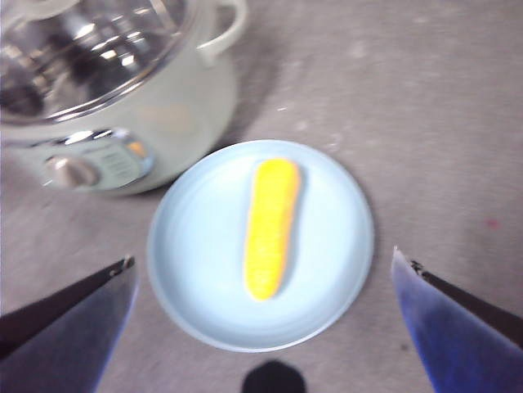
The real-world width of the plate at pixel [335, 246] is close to 20.1 cm.
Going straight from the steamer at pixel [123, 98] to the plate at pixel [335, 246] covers 21.5 cm.
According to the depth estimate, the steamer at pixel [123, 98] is 28.7 cm from the camera.
